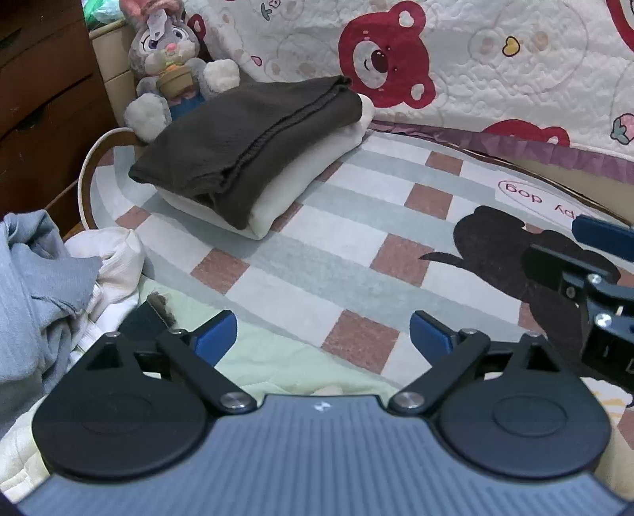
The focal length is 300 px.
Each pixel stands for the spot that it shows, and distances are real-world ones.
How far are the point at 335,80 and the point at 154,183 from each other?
0.333 metres

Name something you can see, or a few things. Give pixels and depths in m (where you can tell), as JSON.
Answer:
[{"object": "grey-blue garment", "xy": [36, 285]}, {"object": "checked rug", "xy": [357, 222], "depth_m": 0.417}]

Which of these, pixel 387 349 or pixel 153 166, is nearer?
pixel 387 349

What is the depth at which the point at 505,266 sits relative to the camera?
1.138 feet

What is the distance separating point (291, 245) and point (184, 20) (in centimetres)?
74.7

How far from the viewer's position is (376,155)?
0.531 metres

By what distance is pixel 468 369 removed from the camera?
0.073 meters

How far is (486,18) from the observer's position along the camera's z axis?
34.5cm

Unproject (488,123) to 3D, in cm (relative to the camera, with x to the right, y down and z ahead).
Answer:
(33.0, -24.4, 48.1)

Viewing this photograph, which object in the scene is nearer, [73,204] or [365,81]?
[73,204]

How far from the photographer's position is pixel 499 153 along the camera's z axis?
1.671 ft

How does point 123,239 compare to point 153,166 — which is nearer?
point 123,239

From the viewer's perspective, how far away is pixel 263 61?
2.119ft

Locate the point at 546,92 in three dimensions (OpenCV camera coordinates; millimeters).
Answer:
(412, -283, 369)

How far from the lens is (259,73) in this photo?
0.643 m

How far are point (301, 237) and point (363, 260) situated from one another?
0.089 m

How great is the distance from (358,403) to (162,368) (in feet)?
0.212

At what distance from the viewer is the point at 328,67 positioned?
1.923 ft
